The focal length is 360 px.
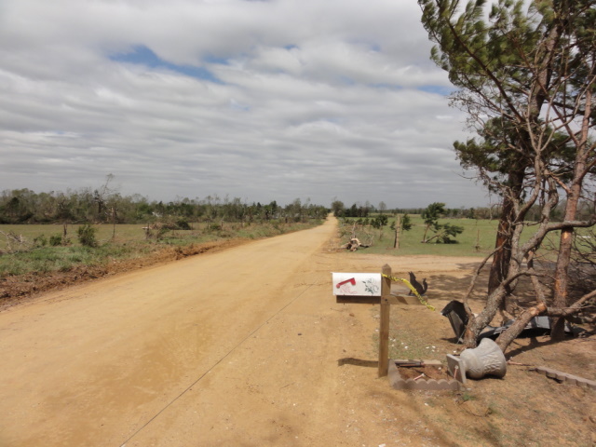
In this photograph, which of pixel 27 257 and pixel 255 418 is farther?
pixel 27 257

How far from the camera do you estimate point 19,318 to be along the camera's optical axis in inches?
253

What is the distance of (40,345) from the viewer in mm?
5227

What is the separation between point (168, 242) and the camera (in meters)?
17.4

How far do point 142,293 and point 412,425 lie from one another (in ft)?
21.8

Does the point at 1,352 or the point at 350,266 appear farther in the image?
the point at 350,266

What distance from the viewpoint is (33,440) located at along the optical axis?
3213mm

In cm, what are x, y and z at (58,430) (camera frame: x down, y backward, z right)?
(191, -336, -221)

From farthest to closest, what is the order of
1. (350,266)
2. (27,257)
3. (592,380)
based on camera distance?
(350,266) → (27,257) → (592,380)

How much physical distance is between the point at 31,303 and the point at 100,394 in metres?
4.82

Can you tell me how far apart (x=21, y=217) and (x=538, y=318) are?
145 feet

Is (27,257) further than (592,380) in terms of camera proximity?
Yes

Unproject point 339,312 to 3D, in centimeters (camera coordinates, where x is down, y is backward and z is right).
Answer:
(181, -742, 84)

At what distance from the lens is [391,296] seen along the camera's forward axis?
4.20m

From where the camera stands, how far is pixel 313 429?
3439 millimetres

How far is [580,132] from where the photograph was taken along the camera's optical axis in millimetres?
5820

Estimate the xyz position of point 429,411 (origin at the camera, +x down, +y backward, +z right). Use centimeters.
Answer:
(190, -368, 133)

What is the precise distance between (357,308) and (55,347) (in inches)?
213

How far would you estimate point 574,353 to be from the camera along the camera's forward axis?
5.20m

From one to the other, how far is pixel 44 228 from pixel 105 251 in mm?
22791

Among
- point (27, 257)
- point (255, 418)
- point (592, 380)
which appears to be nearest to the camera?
point (255, 418)

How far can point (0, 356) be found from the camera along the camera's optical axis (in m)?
4.84

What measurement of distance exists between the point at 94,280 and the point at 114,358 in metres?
5.66
